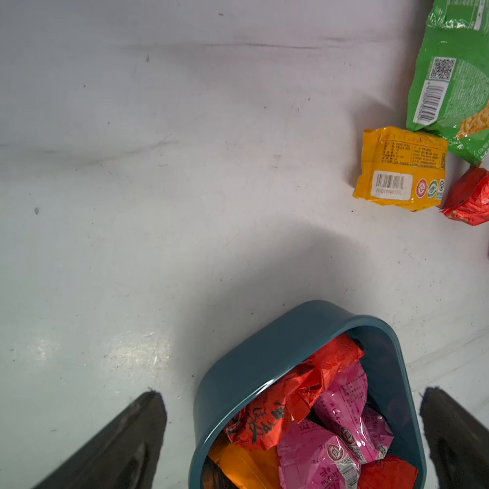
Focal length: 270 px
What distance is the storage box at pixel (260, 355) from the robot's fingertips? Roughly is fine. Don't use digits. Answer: nine centimetres
